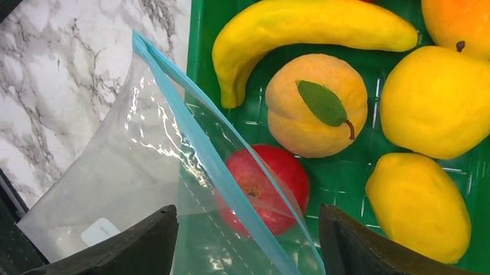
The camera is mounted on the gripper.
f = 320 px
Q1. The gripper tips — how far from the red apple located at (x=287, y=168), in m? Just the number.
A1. 0.091

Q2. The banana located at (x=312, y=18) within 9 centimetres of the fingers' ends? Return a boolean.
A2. false

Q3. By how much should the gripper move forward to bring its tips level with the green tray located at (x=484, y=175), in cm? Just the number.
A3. 6.4

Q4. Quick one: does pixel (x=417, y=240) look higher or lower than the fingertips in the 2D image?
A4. lower

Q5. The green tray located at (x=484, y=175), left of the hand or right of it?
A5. right

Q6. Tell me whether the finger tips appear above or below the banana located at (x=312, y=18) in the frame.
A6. below

